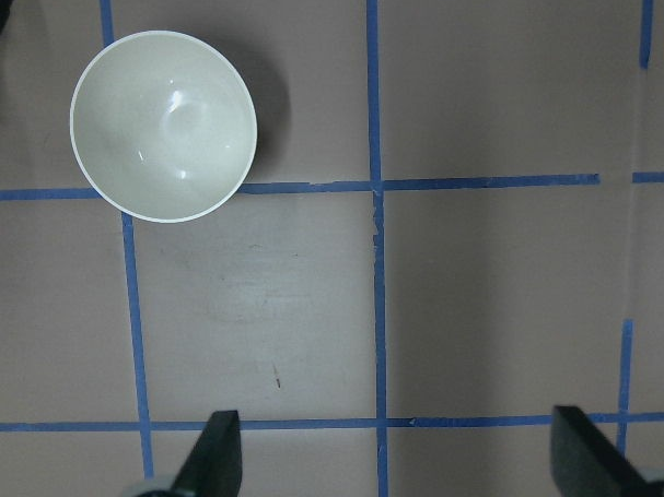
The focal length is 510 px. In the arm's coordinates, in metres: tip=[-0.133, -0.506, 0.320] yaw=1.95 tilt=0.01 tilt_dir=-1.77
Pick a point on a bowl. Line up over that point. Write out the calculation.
Bowl: at (164, 130)
Where the gripper would land: (372, 260)
Error right in the picture ≈ -0.188 m
Error up in the picture ≈ 0.127 m
Picture right, in the arm's axes = (cos(yaw), sin(yaw)) = (cos(1.95), sin(1.95)) = (-0.370, 0.929)
Picture up, in the arm's axes = (-sin(yaw), cos(yaw)) = (-0.929, -0.370)
Move = error right × picture right + error up × picture up = -0.188 × (-0.370, 0.929) + 0.127 × (-0.929, -0.370) = (-0.048, -0.222) m
New position = tip + move = (-0.133, -0.506) + (-0.048, -0.222) = (-0.181, -0.728) m
Distance to move = √((-0.048)² + (-0.222)²) = 0.227 m
Lined up already (within 0.02 m)? 0.227 ≥ 0.02, so no
